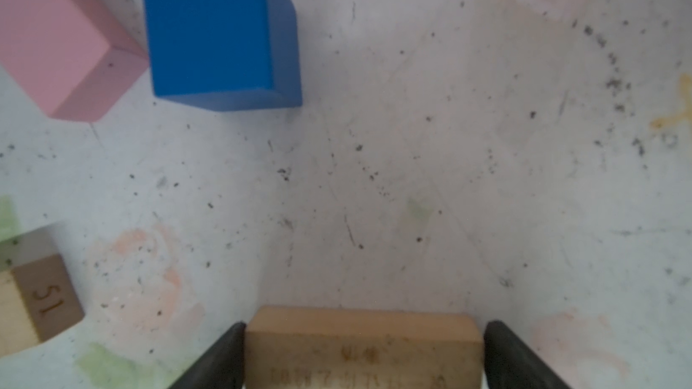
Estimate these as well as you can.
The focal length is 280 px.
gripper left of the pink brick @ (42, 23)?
No.

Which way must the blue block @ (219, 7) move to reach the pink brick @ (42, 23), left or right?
left

